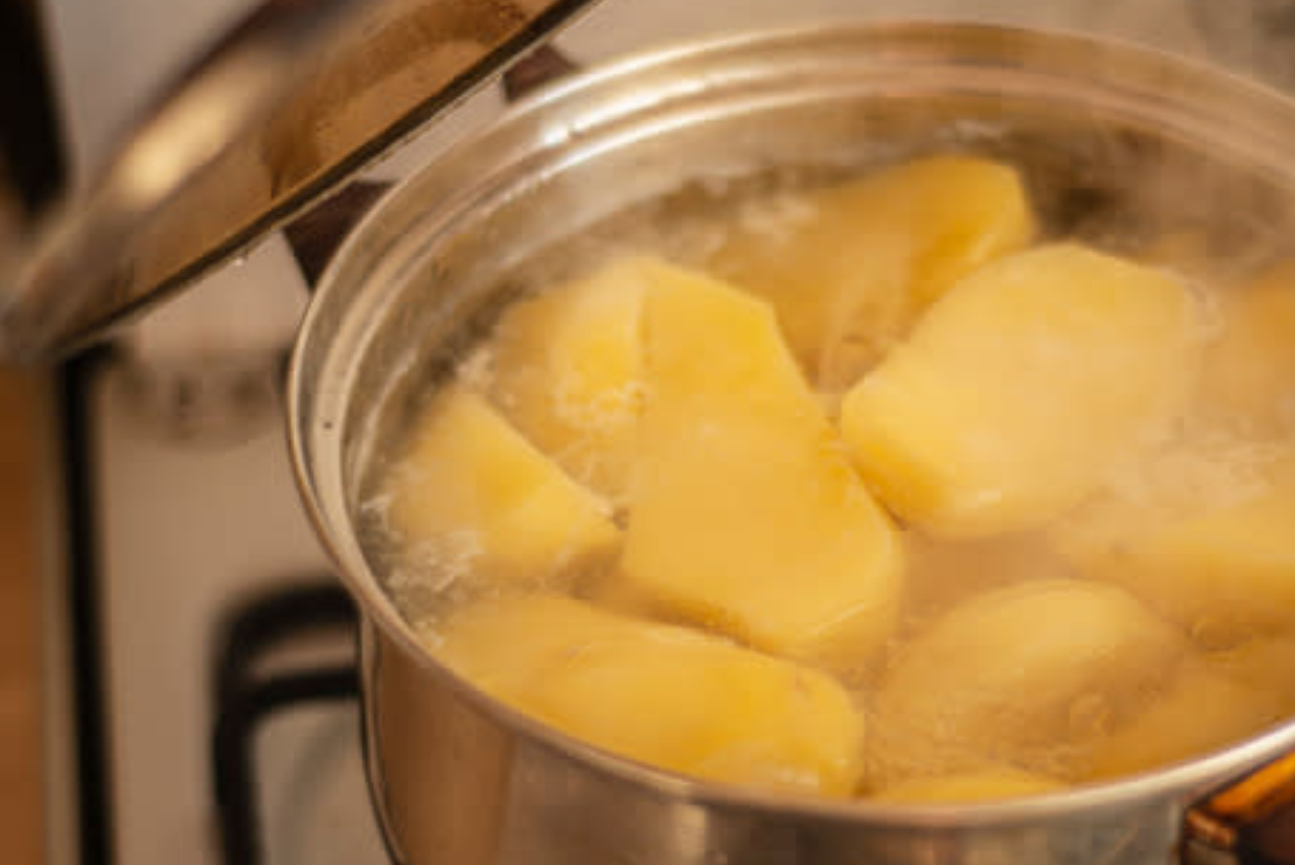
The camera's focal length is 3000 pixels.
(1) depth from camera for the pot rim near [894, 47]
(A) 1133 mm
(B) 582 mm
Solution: (B) 582 mm
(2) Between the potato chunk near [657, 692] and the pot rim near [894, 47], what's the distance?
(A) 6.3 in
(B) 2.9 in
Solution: (A) 6.3 in
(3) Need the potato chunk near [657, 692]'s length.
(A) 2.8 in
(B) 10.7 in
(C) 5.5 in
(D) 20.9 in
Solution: (A) 2.8 in
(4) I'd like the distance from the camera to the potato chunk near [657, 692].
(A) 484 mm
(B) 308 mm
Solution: (A) 484 mm
